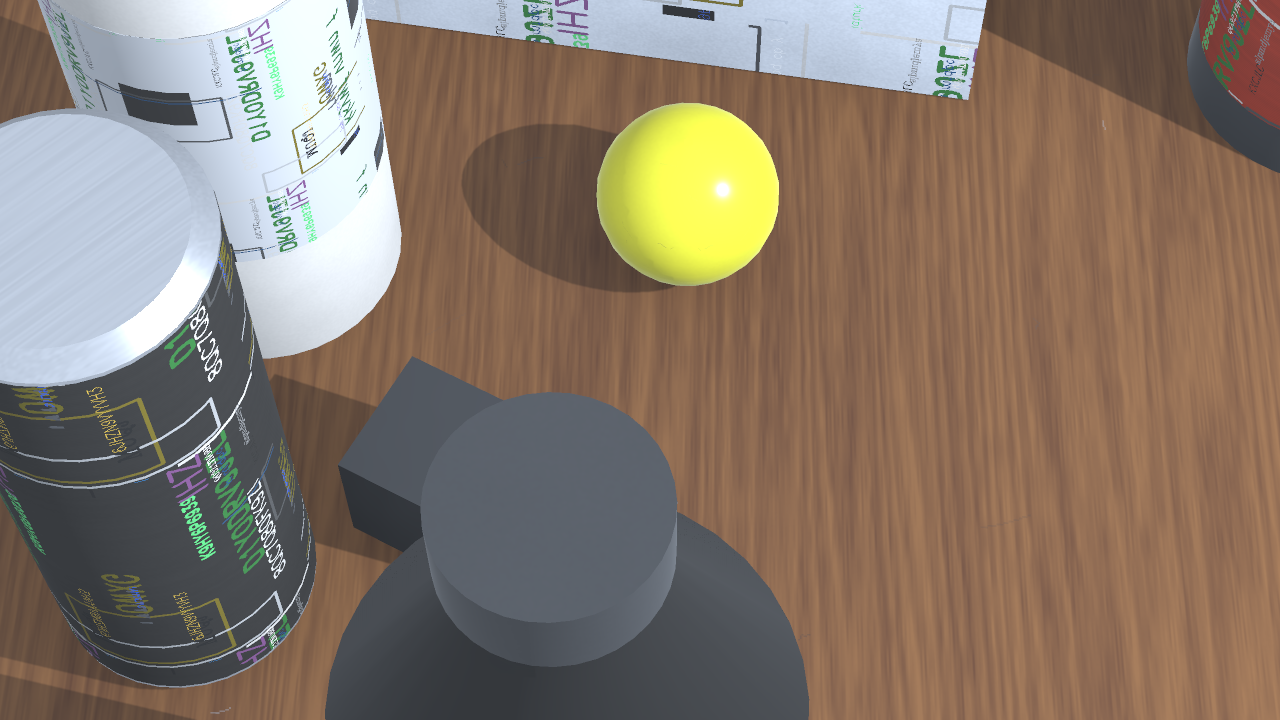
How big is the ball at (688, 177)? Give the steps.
Physical size ≈ 3.9 cm
Edges: (688, 103), (688, 285)
Apparent size = 285 - 103 = 182 px
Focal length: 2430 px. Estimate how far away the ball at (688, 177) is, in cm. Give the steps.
Distance from the camera = focal length * physical size / apparent size = 2430 * 3.9 / 182 = 52.1 cm
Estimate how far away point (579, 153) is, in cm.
55.9
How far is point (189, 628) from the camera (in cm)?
46.7
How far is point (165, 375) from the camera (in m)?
0.393
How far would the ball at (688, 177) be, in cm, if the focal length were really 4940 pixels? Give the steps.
Distance from the camera = focal length * physical size / apparent size = 4940 * 3.9 / 182 = 105.9 cm
